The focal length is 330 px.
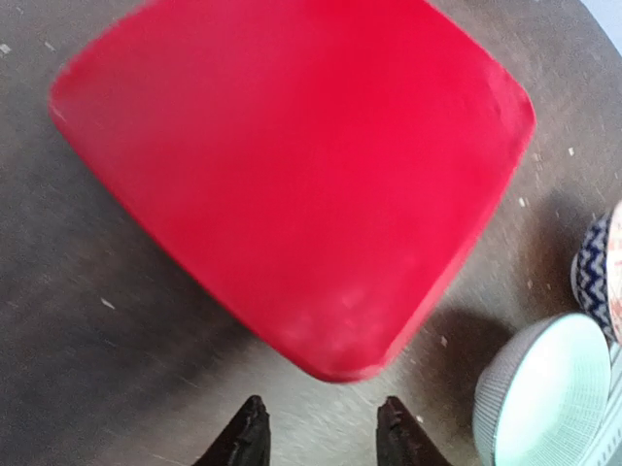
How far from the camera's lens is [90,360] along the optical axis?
0.143 metres

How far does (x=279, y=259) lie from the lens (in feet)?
0.356

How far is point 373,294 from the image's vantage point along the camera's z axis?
0.370 ft

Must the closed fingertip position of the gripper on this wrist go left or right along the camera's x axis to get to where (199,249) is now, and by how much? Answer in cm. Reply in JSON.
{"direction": "left", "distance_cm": 4.1}

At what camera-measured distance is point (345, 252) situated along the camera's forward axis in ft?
0.371

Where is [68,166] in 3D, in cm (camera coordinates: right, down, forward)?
(-15.0, -4.6, 15.3)

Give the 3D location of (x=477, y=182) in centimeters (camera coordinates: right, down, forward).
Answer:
(6.8, -2.6, 12.9)

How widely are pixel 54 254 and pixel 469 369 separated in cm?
26.3

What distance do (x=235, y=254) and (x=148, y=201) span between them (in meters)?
0.037

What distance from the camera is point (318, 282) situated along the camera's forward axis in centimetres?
11.0

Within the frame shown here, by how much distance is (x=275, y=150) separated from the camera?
0.113 m

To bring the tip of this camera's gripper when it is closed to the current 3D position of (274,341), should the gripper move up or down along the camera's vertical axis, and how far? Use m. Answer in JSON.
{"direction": "up", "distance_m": 0.020}

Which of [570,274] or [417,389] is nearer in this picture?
[417,389]

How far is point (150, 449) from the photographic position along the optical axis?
142mm

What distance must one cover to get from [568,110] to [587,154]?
0.161 ft

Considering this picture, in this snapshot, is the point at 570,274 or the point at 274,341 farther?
the point at 570,274

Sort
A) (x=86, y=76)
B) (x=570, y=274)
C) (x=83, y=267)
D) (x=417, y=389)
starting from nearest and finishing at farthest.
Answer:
(x=86, y=76) → (x=83, y=267) → (x=417, y=389) → (x=570, y=274)

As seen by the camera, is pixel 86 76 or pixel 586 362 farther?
pixel 586 362

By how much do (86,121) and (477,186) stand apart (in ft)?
0.534

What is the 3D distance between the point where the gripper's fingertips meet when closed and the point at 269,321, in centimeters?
3.4

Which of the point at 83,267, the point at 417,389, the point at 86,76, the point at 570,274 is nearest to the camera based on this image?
the point at 86,76

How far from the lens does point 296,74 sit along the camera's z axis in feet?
0.391

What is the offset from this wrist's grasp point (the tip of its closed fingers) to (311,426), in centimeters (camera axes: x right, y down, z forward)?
(-0.5, 4.9, 6.9)

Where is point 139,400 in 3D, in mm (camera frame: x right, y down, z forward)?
(-98, 86, 146)

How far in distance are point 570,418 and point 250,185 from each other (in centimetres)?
24.3

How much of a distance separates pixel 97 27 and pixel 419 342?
0.311m

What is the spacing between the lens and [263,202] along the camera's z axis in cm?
11.0
